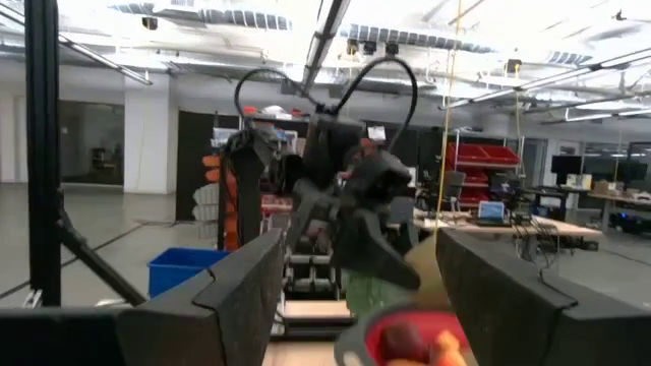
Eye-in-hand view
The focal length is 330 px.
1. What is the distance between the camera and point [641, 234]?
520 centimetres
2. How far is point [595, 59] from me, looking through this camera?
441 centimetres
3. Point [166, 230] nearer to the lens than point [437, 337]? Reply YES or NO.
NO
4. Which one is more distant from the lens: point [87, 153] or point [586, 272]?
Point [87, 153]
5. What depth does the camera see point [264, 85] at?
522 centimetres
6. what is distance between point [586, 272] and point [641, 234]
247 centimetres
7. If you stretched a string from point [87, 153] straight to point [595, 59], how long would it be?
755 centimetres
